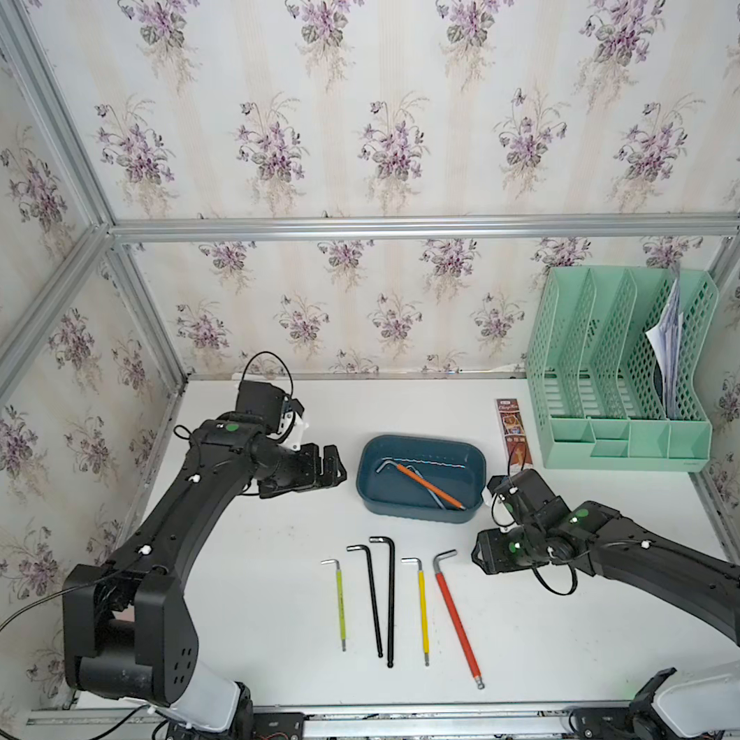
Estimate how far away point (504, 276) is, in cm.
108.7
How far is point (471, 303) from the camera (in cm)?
113.7
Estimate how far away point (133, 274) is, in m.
1.025
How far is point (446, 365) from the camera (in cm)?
127.1
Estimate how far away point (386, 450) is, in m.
1.029
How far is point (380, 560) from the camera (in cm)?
93.1
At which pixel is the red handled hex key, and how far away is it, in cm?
(458, 629), 84.8 cm
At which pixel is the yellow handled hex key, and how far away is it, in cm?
(421, 583), 90.2 cm
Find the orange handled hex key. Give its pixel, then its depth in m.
(401, 467), 1.050 m
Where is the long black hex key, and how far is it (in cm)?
(393, 543), 94.5 cm
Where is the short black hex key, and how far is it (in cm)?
(365, 548), 94.5 cm
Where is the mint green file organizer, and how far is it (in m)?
(620, 372), 1.242 m
